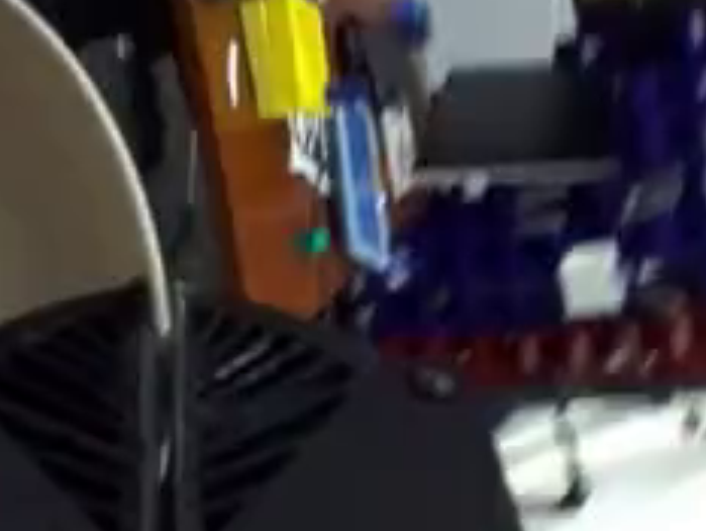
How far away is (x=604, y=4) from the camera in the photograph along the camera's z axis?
3.99m

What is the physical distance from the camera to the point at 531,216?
4188mm

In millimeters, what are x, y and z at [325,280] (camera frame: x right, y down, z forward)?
(-50, 25, 1876)

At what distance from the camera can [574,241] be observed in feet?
13.69

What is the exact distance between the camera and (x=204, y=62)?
1492mm

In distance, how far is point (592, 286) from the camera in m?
4.22

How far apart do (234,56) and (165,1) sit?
0.491 feet

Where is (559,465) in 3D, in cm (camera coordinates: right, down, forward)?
(71.6, 71.7, 422.1)

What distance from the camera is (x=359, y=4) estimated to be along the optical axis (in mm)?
2444

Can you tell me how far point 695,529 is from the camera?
4235 millimetres

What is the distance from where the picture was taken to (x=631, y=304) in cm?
424.6

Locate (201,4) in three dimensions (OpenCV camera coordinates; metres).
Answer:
(-0.207, -0.357, 1.493)

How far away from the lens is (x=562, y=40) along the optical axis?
3940mm
